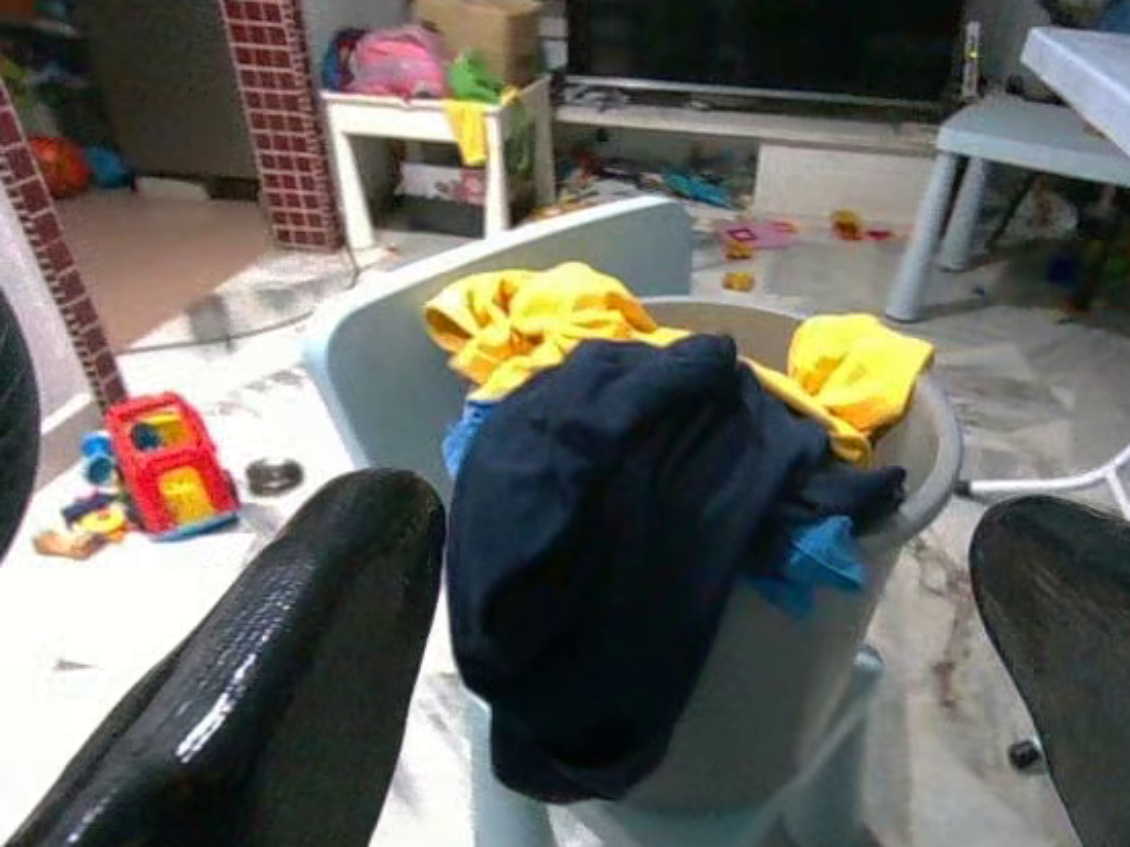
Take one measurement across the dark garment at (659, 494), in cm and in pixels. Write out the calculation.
Real size ≈ 21.3 cm
Edges: (478, 692), (760, 386)
Size in pixels = sqrt((760 - 478)^2 + (692 - 386)^2) = 416 px
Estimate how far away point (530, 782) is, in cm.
44.9
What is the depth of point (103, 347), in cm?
142.2
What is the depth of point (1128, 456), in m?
1.298
